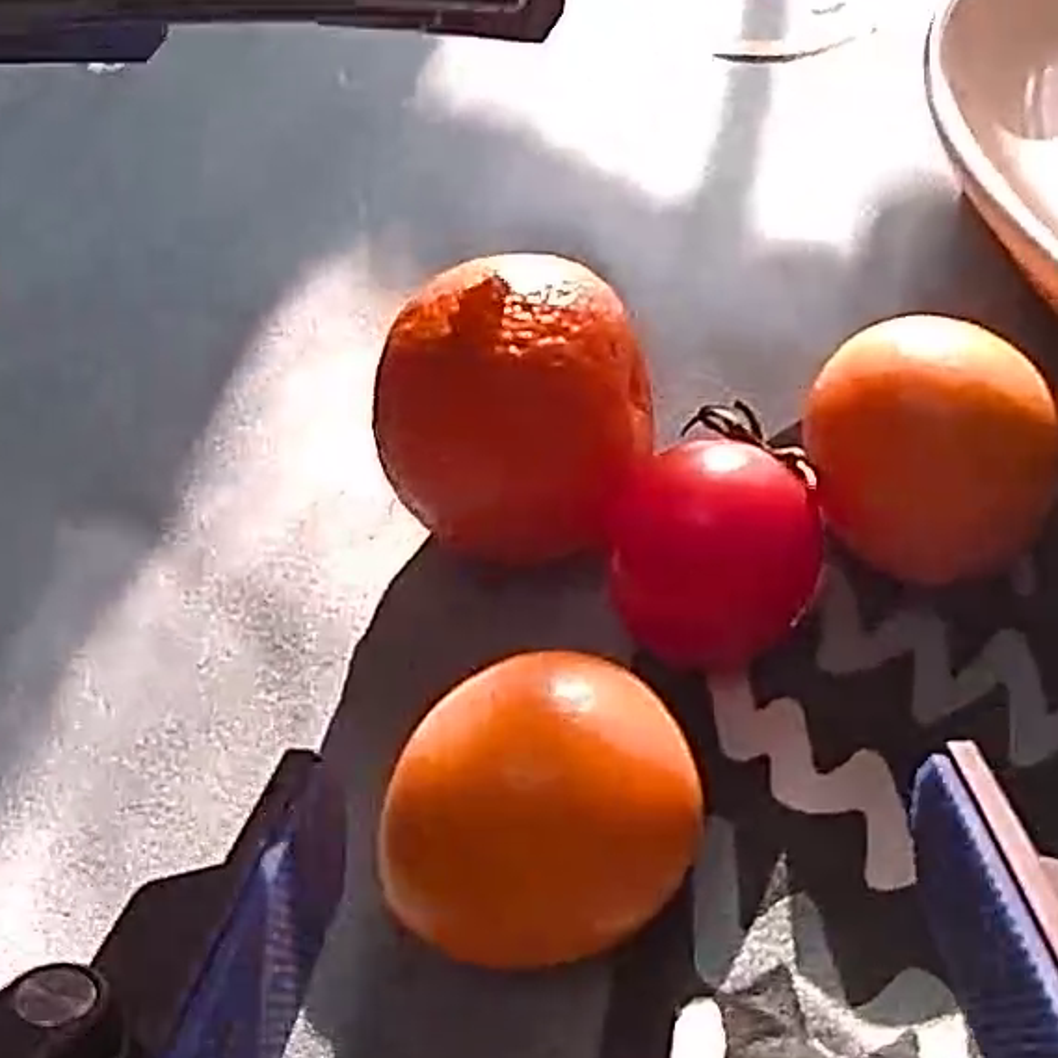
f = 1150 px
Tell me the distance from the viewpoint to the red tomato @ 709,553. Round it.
15 cm
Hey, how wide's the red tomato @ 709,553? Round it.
3 cm
